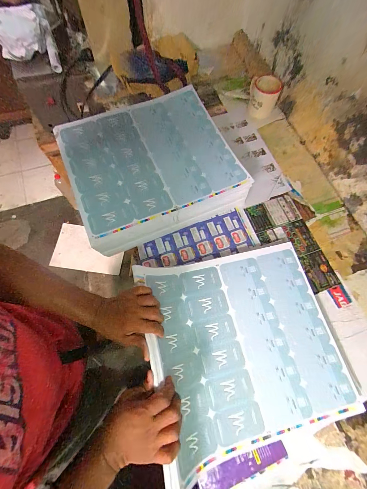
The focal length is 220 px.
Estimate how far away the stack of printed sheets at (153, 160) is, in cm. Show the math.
Edge pixels: (83, 226), (248, 172)
Real size ≈ 46.4 cm
Apparent size = √((248 − 83)² + (226 − 172)²) = 174 px
Depth = focal length × real size / apparent size = 220 × 46.4 / 174 = 58.7 cm
